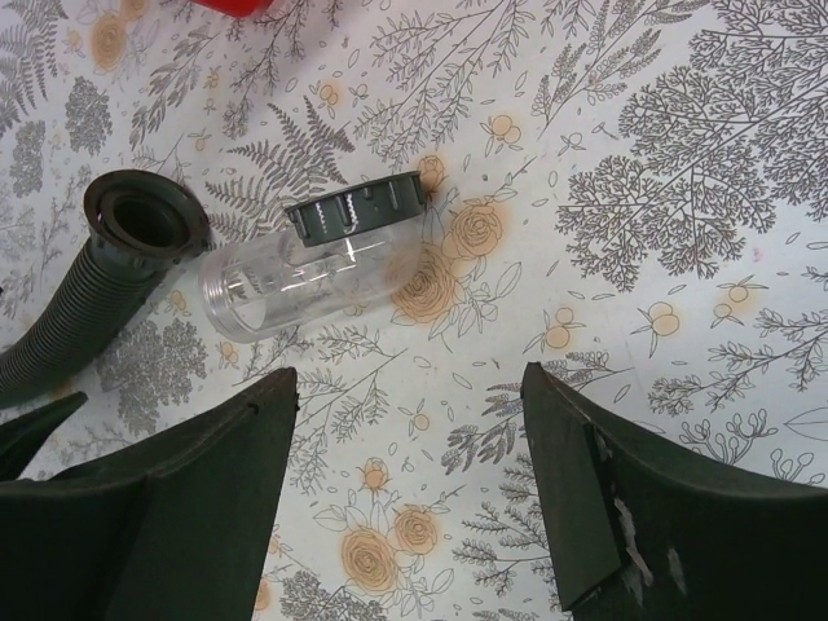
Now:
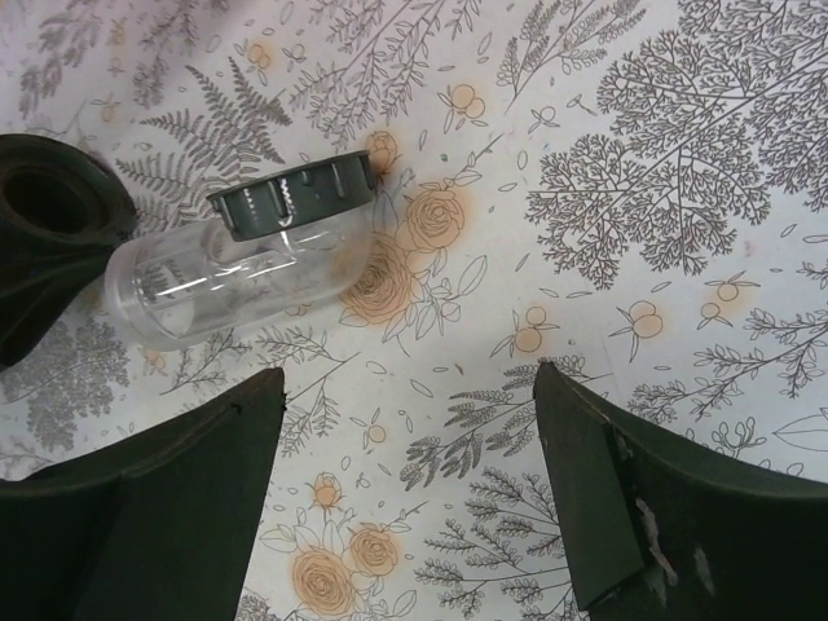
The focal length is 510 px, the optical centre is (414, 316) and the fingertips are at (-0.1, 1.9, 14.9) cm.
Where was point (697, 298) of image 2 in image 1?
[711, 299]
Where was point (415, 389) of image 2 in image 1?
[457, 382]
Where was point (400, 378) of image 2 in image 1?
[443, 371]
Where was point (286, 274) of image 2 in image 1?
[346, 278]
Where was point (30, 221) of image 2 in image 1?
[136, 234]
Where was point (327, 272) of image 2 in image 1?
[382, 276]
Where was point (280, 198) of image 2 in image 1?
[345, 210]
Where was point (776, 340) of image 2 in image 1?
[785, 338]
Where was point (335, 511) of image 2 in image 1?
[382, 493]
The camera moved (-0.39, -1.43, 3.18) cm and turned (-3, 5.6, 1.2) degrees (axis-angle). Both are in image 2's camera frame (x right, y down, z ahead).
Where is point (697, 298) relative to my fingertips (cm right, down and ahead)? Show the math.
Same point in image 1: (711, 299)
Lens distortion: small
Without the rotation = (711, 299) rotated by (3, -5.6, -1.2) degrees = (648, 268)
Shift in x = 648 - 697 = -49 px
Pixels from centre = 648 - 414 = 234 px
Depth = (focal length * move right - pixels from centre * move ahead) / shift = (510 * (-0.39) - 234 * 3.18) / (-49) = (-198.9 - 744.12) / (-49) = -943.02 / (-49) = 19.2 cm
Right of the camera = (x - centre x) * depth / focal length = (697 - 414) * 19.2 / 510 = 10.7 cm
Down from the camera = (y - centre y) * depth / focal length = (298 - 316) * 19.2 / 510 = -0.7 cm
Offset = (right, down, depth) - fingertips = (10.7, -0.7, 19.2) - (-0.1, 1.9, 14.9) = (10.8, -2.6, 4.3) cm
Would closing now pinch that exact spot? no
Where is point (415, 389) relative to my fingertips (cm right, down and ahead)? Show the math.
Same point in image 1: (457, 382)
Lens distortion: small
Without the rotation = (457, 382) rotated by (3, -5.6, -1.2) degrees = (408, 354)
Shift in y = 354 - 389 = -35 px
Pixels from centre = 354 - 316 = 38 px
Depth = (focal length * move down - pixels from centre * move ahead) / shift = (510 * (-1.43) - 38 * 3.18) / (-35) = (-729.3 - 120.84) / (-35) = -850.14 / (-35) = 24.3 cm
Right of the camera = (x - centre x) * depth / focal length = (415 - 414) * 24.3 / 510 = 0.0 cm
Down from the camera = (y - centre y) * depth / focal length = (389 - 316) * 24.3 / 510 = 3.5 cm
Offset = (right, down, depth) - fingertips = (0.0, 3.5, 24.3) - (-0.1, 1.9, 14.9) = (0.1, 1.6, 9.4) cm
Would closing now pinch that exact spot? no
